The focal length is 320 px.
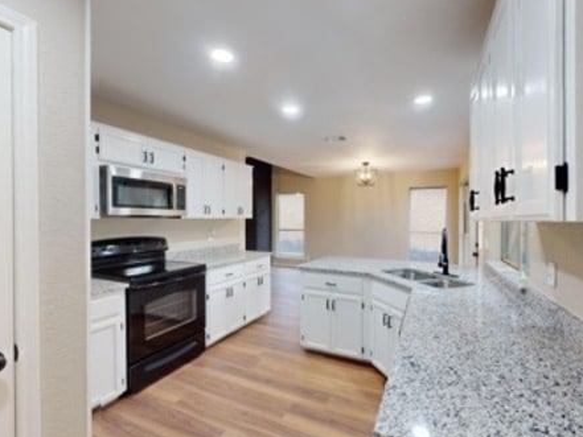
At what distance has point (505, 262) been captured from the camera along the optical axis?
2532 millimetres

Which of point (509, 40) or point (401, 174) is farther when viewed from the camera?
point (401, 174)

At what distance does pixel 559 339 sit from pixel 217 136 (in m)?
3.93

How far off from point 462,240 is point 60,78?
235 inches

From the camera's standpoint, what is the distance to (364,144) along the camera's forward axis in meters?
4.47

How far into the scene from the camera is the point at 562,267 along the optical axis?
135 centimetres

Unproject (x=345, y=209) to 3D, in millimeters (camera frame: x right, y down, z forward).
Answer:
(1336, -221, 7646)

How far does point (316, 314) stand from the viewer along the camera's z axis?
3140 millimetres

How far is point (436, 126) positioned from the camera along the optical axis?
141 inches

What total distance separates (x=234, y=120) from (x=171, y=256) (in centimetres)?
171

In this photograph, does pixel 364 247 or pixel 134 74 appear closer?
pixel 134 74

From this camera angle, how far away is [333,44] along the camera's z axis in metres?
1.93

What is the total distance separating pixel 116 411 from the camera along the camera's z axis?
232 cm

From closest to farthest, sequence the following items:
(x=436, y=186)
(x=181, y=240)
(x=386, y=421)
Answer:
(x=386, y=421) → (x=181, y=240) → (x=436, y=186)

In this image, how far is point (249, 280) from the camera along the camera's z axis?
13.4ft

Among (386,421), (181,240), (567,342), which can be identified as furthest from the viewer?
(181,240)

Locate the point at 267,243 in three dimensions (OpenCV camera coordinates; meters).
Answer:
(-0.57, 0.64, 8.22)

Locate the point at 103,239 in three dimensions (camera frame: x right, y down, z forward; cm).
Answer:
(-170, 19, 305)

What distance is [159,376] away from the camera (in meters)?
2.73

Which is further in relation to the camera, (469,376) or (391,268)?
(391,268)

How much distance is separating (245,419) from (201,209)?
229 centimetres

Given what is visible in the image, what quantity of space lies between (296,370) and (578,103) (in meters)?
2.83

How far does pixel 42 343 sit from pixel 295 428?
1598mm
